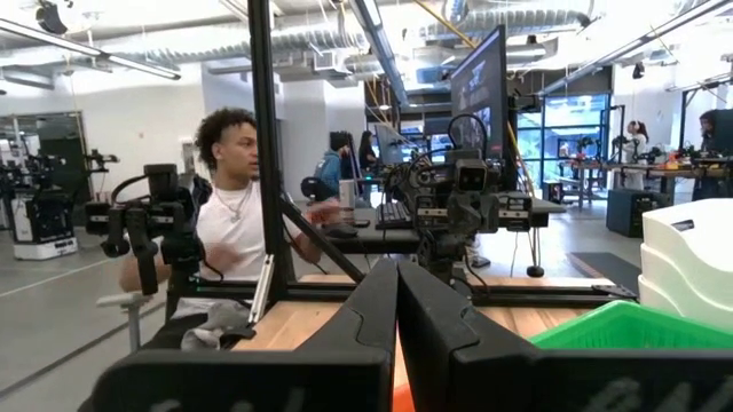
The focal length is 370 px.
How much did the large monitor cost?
The photo can't show its price.

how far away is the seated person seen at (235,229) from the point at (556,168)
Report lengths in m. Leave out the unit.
5.75

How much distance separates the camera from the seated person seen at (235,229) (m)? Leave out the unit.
0.96

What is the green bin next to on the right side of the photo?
The green bin is next to a stack of white plastic containers.

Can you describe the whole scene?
This is a bright, open workshop or lab with exposed ducts on the ceiling and several robot arms mounted around workbenches. A man in a white shirt sits on the left near a wooden tabletop, looking to the side, while other people are at desks and tables farther back. The dark jaws of a gripper fill the bottom of the view.

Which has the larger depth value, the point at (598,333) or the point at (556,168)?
point at (556,168)

